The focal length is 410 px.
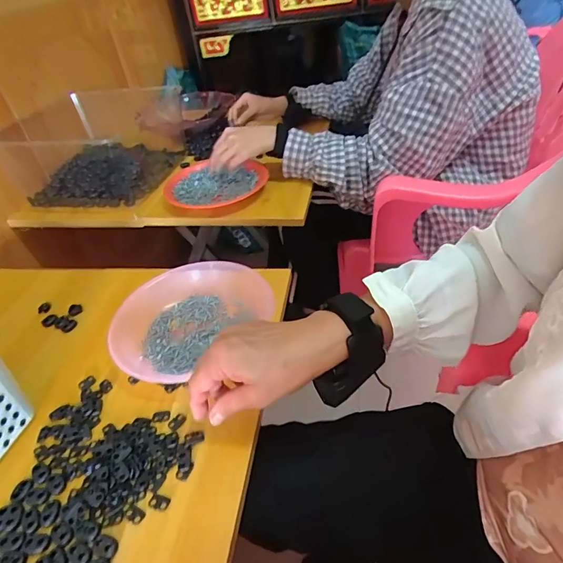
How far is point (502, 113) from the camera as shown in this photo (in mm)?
708

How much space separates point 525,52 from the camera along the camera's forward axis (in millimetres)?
680

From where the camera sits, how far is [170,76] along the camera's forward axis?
1307mm

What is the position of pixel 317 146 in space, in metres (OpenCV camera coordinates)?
(0.064, -0.243, 0.734)

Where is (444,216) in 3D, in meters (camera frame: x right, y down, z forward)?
(0.308, -0.123, 0.769)

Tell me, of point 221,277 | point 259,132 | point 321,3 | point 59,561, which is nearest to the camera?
point 59,561

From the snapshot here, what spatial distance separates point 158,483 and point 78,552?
7.5 centimetres

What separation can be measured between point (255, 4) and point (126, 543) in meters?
1.437

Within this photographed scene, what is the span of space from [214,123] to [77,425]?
29.55 inches

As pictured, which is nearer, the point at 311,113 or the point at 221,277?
the point at 221,277

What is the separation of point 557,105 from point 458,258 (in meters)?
0.686

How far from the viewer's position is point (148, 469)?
1.223 ft

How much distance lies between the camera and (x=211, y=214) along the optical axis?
69.8 centimetres

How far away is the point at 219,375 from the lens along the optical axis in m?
0.335

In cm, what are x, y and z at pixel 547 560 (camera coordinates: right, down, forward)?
(17.3, 18.1, 26.5)

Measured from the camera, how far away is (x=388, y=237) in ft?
2.637

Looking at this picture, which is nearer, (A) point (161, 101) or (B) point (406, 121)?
(B) point (406, 121)

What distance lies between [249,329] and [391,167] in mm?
503

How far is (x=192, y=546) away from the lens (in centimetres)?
32.6

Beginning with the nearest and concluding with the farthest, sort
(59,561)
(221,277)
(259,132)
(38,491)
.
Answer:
(59,561)
(38,491)
(221,277)
(259,132)

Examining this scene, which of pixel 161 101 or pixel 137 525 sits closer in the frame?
pixel 137 525

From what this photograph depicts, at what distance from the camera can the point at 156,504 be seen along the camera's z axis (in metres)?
0.352

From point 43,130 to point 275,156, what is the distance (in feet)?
1.948
